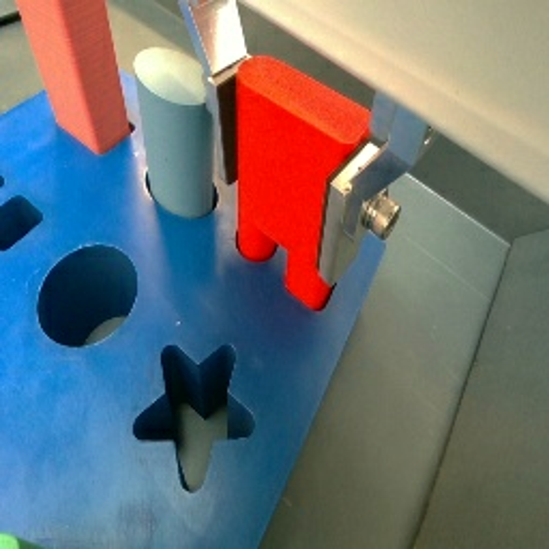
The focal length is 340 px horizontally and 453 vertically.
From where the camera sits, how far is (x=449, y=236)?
266mm

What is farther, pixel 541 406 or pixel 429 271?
pixel 429 271

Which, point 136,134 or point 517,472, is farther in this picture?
point 136,134

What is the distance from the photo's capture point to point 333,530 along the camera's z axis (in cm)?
16.4

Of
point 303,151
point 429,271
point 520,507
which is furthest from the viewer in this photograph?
point 429,271

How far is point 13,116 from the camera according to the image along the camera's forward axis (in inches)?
7.75

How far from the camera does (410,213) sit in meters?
0.275

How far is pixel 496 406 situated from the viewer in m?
0.179

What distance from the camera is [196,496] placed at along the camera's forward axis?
11.9cm

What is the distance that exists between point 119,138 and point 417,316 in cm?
20.9

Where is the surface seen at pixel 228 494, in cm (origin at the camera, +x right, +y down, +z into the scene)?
(-1.4, 6.0, 12.1)

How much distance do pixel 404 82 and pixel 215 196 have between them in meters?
0.135

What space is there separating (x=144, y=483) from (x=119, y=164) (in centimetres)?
13.2

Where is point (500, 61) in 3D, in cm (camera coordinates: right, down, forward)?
(4.1, -2.8, 5.9)

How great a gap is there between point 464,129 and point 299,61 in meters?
0.289

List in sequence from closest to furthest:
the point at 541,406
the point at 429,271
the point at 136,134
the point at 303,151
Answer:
1. the point at 303,151
2. the point at 541,406
3. the point at 136,134
4. the point at 429,271

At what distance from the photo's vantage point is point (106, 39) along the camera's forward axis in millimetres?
168

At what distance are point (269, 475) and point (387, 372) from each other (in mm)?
110

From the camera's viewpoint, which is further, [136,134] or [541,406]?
[136,134]

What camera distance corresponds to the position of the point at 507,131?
0.202ft

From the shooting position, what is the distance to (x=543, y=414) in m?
0.163

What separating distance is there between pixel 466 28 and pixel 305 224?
3.17 inches

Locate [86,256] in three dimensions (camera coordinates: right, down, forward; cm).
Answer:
(-9.1, -0.7, 16.7)
